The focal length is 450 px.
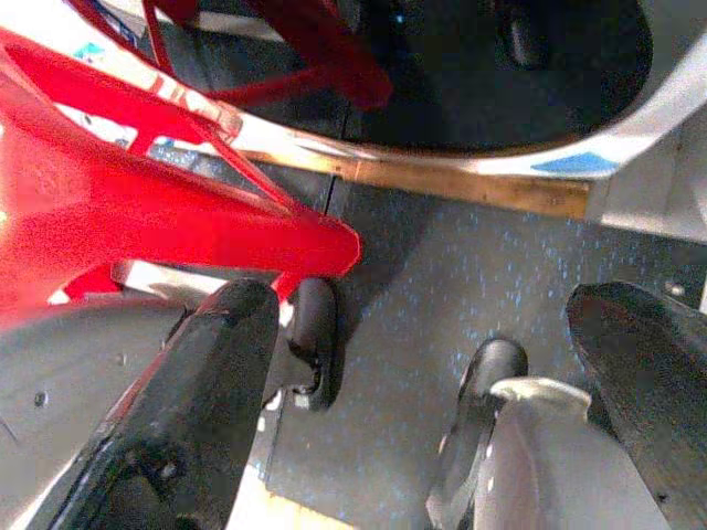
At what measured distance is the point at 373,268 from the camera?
62.0 cm

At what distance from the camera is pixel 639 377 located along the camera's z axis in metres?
0.077

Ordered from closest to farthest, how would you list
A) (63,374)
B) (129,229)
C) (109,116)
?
(63,374)
(129,229)
(109,116)

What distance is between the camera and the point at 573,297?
0.325 ft

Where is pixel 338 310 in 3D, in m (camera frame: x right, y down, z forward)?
(-0.025, 0.073, 0.631)

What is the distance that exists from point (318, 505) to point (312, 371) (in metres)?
0.216

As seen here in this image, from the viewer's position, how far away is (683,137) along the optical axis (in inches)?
24.12

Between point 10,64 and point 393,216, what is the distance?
43.5 cm

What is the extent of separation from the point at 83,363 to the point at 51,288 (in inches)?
4.19

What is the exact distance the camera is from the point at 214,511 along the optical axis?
6.6cm

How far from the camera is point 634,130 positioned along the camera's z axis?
1.319 ft

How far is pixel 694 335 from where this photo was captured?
0.068 metres

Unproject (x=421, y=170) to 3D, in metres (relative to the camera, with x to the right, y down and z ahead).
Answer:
(0.095, -0.130, 0.649)

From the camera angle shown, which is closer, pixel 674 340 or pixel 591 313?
pixel 674 340

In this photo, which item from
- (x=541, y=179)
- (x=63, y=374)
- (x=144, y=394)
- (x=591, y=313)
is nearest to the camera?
(x=144, y=394)

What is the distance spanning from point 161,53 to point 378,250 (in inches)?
13.82

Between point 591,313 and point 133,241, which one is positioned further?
point 133,241

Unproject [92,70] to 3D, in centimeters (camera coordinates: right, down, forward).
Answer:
(-28.7, -20.6, 47.6)

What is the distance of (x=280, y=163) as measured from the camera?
2.277ft

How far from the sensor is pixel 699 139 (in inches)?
22.74

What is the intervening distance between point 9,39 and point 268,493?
636mm

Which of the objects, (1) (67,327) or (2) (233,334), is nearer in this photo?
(2) (233,334)

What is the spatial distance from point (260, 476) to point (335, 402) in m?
0.175
